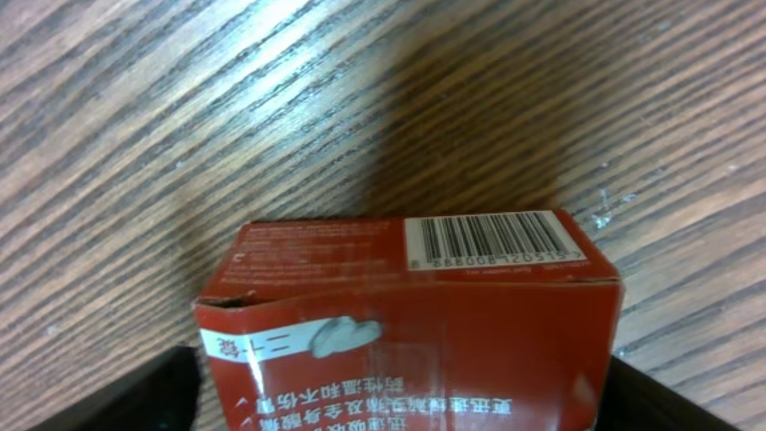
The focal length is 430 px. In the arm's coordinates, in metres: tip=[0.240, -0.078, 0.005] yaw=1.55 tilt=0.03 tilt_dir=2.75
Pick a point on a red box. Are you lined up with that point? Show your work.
Red box: at (406, 334)
Where the gripper would land: (379, 372)
Offset right in the picture: about 0.004 m
Offset up in the picture: about 0.024 m
Picture right, in the arm's axes = (cos(yaw), sin(yaw)) = (cos(1.55), sin(1.55)) = (0.021, 1.000)
Picture up, in the arm's axes = (-sin(yaw), cos(yaw)) = (-1.000, 0.021)
Move = offset right * picture right + offset up * picture up = 0.004 * (0.021, 1.000) + 0.024 * (-1.000, 0.021) = (-0.024, 0.005) m
Target = tip + move = (0.240, -0.078) + (-0.024, 0.005) = (0.216, -0.073) m
Distance to move = sqrt((-0.024)^2 + 0.005^2) = 0.025 m
Lined up (within 0.02 m)? 0.025 >= 0.02, so no
